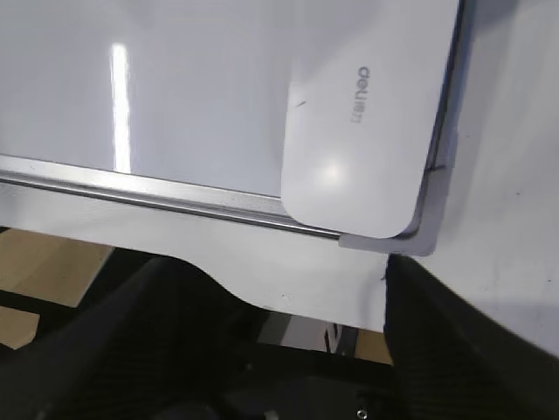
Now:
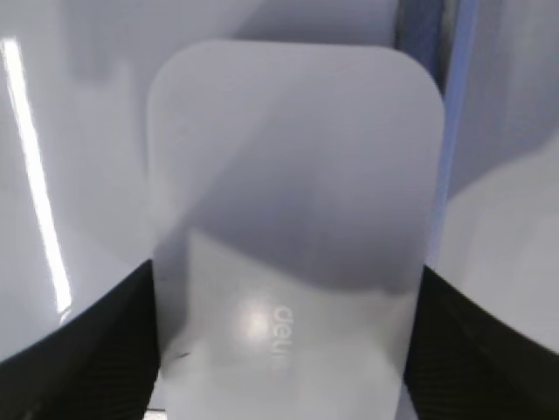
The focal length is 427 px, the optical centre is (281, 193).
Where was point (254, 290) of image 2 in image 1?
[350, 59]
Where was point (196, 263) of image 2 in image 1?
[320, 41]
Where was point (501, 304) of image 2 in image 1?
[513, 139]
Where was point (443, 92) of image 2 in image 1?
out of view
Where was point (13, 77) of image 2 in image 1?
out of view
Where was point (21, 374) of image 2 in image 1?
on the gripper
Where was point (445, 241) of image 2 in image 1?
[475, 85]
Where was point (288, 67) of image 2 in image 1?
out of view
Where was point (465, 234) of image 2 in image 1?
[489, 79]
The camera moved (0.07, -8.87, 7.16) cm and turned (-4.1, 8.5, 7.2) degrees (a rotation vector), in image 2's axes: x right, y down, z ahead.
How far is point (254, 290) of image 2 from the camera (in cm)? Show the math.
Match in image 1: (350, 59)
Lens distortion: small
Corrected for the turn = (350, 59) rotated by (4.1, -8.5, -7.2) degrees = (268, 22)
Shift in y = 22 − 290 = -268 px
Pixels from centre = 22 − 193 = -171 px
Depth = (focal length × move down − pixels from centre × move ahead) ÷ shift = (427 × (-8.87) − (-171) × 7.16) ÷ (-268) = (-3787.49 − (-1224.36)) ÷ (-268) = -2563.13 ÷ (-268) = 9.6 cm
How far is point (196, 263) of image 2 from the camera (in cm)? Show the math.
Match in image 1: (320, 41)
Lens distortion: small
Corrected for the turn = (320, 41) rotated by (4.1, -8.5, -7.2) degrees = (235, 6)
Shift in y = 6 − 263 = -257 px
Pixels from centre = 6 − 193 = -187 px
Depth = (focal length × move down − pixels from centre × move ahead) ÷ shift = (427 × (-8.87) − (-187) × 7.16) ÷ (-257) = (-3787.49 − (-1338.92)) ÷ (-257) = -2448.57 ÷ (-257) = 9.5 cm
